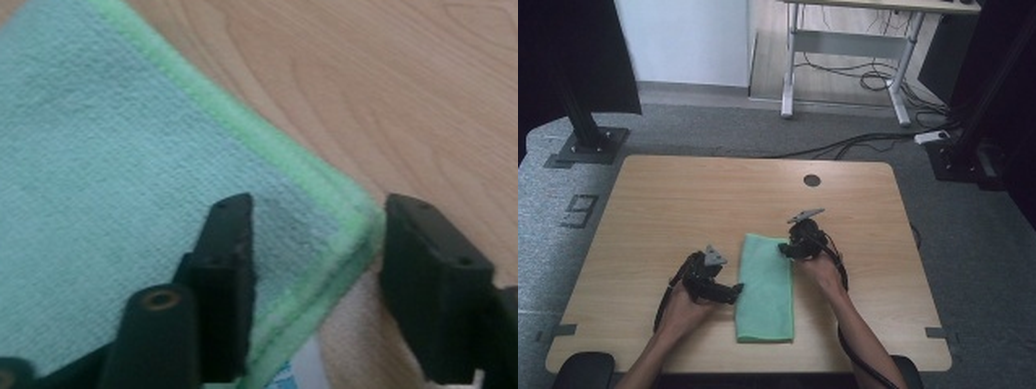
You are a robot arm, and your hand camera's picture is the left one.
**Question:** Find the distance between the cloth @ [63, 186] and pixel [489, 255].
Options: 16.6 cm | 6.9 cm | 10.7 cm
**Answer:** 10.7 cm

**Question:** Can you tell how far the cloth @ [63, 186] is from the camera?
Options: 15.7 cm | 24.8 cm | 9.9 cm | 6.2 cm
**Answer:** 9.9 cm

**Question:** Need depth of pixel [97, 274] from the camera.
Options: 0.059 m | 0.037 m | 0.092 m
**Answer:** 0.092 m

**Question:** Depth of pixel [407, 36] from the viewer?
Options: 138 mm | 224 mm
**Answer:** 138 mm

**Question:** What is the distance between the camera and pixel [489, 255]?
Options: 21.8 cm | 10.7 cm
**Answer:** 10.7 cm

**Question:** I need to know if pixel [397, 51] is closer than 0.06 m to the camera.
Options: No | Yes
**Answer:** No

